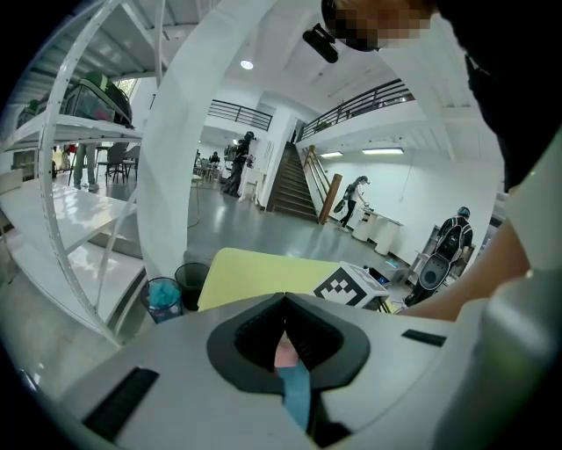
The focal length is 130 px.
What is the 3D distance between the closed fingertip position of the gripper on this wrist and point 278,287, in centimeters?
26.8

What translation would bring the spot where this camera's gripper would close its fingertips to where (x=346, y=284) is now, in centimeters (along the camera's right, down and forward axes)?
(6.9, 1.6, 3.5)

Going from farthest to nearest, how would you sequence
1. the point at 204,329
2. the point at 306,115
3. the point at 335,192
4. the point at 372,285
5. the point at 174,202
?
1. the point at 306,115
2. the point at 335,192
3. the point at 174,202
4. the point at 372,285
5. the point at 204,329

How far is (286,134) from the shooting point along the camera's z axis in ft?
7.49

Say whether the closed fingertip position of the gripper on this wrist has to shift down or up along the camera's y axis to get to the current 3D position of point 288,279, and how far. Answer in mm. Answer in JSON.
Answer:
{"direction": "down", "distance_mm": 109}

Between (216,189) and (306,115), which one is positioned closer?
(216,189)

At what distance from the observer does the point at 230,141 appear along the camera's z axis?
15.619 ft

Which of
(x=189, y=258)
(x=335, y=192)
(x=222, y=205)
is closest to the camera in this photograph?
(x=189, y=258)

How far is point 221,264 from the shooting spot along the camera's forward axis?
1.196 ft

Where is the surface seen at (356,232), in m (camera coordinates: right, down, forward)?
(1.801, 0.133, 3.029)

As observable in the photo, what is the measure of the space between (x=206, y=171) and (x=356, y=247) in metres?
5.03

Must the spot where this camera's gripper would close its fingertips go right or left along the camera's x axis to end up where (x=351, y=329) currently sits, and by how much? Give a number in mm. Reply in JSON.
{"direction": "right", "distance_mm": 27}

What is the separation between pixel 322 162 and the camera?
16.444 feet

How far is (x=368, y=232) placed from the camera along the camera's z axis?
112.83 inches

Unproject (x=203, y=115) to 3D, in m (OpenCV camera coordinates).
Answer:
(-0.454, -0.639, 0.562)

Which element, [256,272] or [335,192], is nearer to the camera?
[256,272]

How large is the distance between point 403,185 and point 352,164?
1792mm

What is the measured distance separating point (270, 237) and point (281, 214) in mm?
1261

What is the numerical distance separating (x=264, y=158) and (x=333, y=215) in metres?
2.56

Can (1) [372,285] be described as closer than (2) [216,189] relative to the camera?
Yes

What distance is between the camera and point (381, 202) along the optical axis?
9.250ft

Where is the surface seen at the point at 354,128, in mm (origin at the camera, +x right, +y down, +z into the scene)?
(1658, -2280, 2452)

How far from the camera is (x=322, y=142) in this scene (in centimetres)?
378.5

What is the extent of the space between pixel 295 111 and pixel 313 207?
4.51 meters

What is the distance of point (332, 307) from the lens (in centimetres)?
7.8

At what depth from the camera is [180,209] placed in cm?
67.9

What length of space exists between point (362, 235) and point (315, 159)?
2.68 meters
